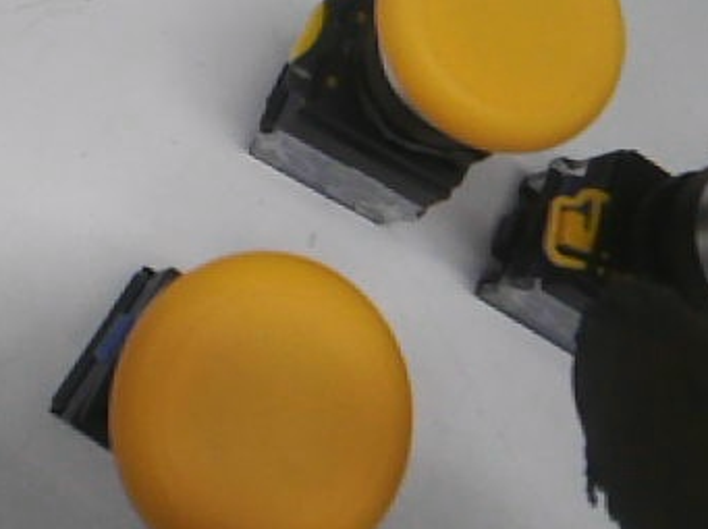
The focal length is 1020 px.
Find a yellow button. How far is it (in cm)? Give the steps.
Position in the image: (262, 397)
Edges: (111, 416), (410, 416)
Size in pixels = 410 − 111 = 299 px
Real size ≈ 3.8 cm
Distance = focal length × real size ÷ size in pixels = 1020 × 3.8 ÷ 299 = 13.0 cm
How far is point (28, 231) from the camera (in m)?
0.20
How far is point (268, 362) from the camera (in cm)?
12.6
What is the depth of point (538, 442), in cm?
21.2
